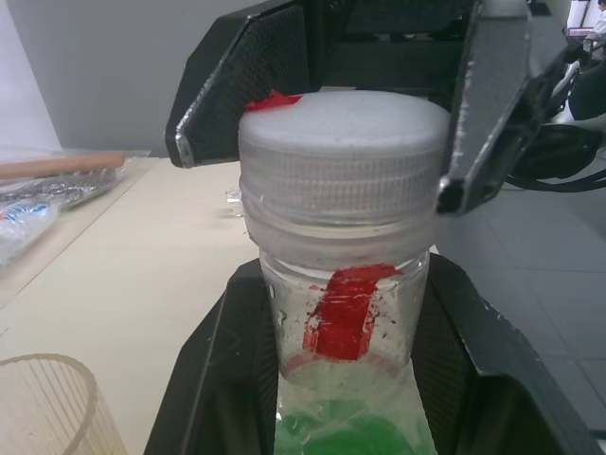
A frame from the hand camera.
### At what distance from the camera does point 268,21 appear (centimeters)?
7.0 cm

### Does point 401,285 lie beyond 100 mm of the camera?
no

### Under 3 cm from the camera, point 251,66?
no

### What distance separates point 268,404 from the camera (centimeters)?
6.4 cm

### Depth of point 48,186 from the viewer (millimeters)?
458 mm

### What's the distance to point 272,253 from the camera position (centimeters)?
6.1 cm

